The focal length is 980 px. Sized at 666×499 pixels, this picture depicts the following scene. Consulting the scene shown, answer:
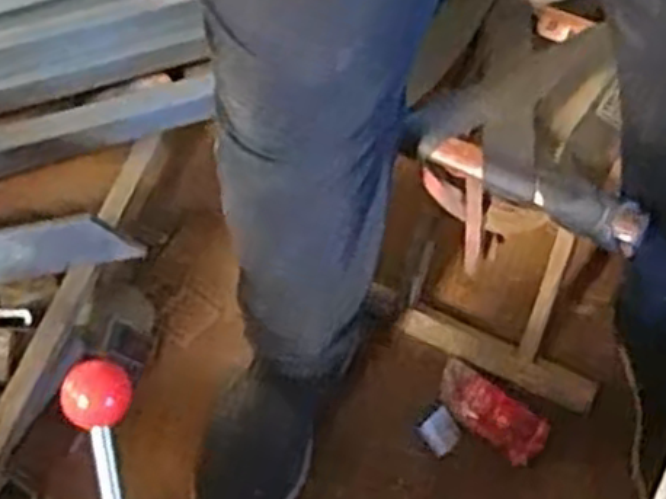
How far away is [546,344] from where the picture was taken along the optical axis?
42.64 inches

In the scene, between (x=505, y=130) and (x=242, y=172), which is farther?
(x=505, y=130)

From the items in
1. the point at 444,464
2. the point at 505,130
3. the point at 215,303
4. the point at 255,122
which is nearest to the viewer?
the point at 255,122

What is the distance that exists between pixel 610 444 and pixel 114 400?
2.139 ft

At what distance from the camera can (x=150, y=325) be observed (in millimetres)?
1130

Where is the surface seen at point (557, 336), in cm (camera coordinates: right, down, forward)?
(25.1, 9.8, 108.3)

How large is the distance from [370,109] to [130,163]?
542 millimetres

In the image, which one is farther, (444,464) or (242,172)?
(444,464)

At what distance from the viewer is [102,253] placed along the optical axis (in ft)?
3.358

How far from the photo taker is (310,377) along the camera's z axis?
105.4cm

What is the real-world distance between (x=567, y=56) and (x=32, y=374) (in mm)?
631

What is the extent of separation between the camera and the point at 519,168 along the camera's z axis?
2.782 ft

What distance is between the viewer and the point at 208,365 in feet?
3.522

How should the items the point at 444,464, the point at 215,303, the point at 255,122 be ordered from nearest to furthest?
the point at 255,122, the point at 444,464, the point at 215,303

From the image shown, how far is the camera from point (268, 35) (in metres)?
0.662

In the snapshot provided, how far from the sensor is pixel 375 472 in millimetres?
1019

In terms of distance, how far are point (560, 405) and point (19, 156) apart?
691mm

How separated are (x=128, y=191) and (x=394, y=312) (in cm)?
35.5

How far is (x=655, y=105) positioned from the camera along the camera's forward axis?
2.464ft

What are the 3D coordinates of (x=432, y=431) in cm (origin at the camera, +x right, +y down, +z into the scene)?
(10.5, 19.0, 103.0)

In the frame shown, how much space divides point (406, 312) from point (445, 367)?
78 mm

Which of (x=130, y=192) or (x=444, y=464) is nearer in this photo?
(x=444, y=464)

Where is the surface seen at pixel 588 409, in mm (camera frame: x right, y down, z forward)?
(272, 170, 1032)
